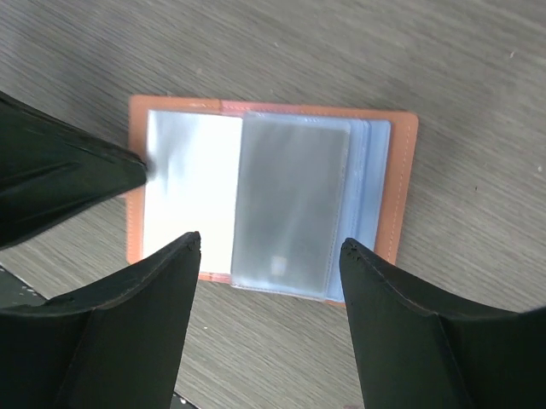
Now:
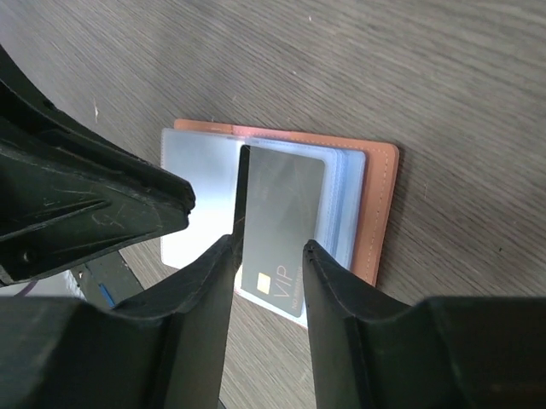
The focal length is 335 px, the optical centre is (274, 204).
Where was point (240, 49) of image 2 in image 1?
[204, 18]
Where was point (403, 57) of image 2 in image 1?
[388, 33]
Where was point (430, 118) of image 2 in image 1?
[415, 86]
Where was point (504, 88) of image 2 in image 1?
[472, 60]
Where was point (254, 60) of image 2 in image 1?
[224, 31]
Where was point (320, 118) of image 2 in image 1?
[308, 89]
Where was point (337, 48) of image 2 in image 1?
[323, 22]
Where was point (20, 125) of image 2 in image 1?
out of view
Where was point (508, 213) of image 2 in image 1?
[481, 158]
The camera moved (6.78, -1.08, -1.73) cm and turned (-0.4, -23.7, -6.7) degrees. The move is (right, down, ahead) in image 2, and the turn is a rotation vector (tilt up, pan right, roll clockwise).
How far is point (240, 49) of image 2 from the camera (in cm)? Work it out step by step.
In image 1: (204, 18)
Lens distortion: small
Without the rotation = (204, 18) rotated by (0.4, 23.7, 6.7) degrees = (367, 14)
Disparity in x = 367 − 240 = 127 px
Pixels from centre = 367 − 274 = 93 px
Depth = (focal length × move right − pixels from centre × move ahead) ÷ disparity = (335 × 6.78 − 93 × (-1.73)) ÷ 127 = (2271.3 − (-160.89)) ÷ 127 = 2432.19 ÷ 127 = 19.2 cm
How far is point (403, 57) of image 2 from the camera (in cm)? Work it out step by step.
In image 1: (388, 33)
Lens distortion: small
Without the rotation = (388, 33) rotated by (0.4, 23.7, 6.7) degrees = (611, 6)
Disparity in x = 611 − 403 = 208 px
Pixels from centre = 611 − 274 = 337 px
Depth = (focal length × move right − pixels from centre × move ahead) ÷ disparity = (335 × 6.78 − 337 × (-1.73)) ÷ 208 = (2271.3 − (-583.01)) ÷ 208 = 2854.31 ÷ 208 = 13.7 cm
